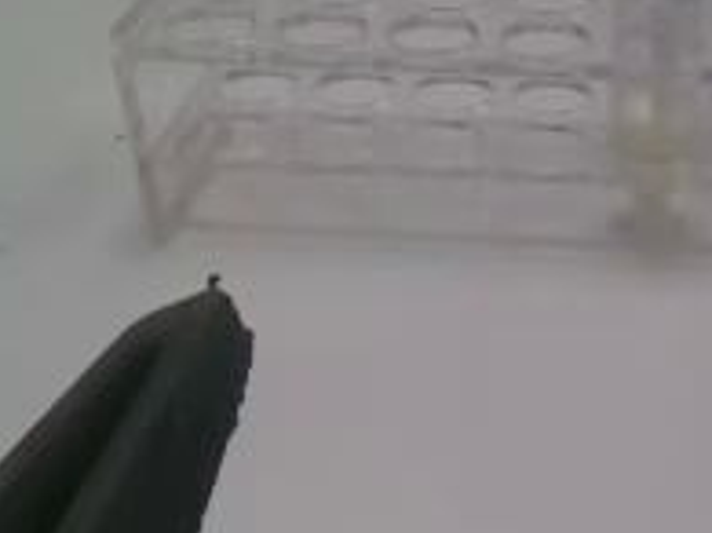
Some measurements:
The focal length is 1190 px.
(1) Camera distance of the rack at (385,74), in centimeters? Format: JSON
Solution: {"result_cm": 39.9}
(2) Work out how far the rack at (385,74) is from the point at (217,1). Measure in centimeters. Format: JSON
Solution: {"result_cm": 7.8}
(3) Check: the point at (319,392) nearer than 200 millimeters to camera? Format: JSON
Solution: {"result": false}
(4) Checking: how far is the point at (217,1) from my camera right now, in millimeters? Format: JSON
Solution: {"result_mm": 445}
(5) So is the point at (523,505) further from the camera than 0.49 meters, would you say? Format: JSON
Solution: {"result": false}
